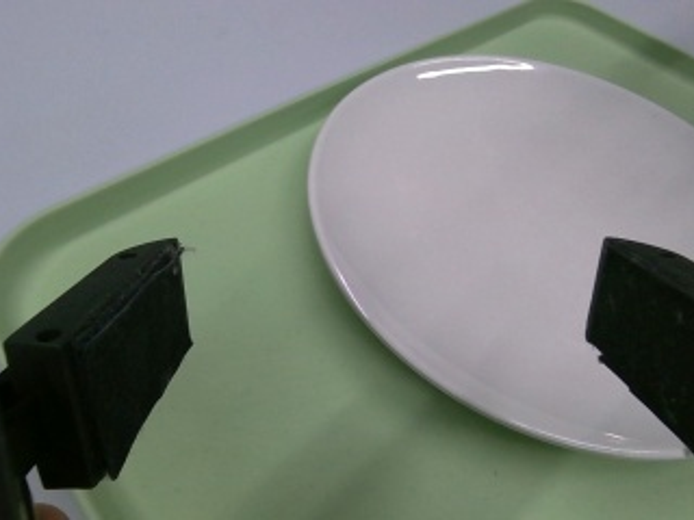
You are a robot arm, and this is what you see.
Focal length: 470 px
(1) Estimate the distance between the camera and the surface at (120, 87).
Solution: about 229 mm
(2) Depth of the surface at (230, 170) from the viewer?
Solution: about 202 mm
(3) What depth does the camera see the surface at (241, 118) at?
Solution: about 226 mm
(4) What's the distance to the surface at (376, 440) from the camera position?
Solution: about 144 mm
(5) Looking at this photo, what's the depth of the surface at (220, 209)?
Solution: about 189 mm
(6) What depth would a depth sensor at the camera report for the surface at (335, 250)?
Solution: about 167 mm
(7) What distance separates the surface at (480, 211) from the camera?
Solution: about 201 mm
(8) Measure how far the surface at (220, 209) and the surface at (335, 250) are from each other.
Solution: about 54 mm
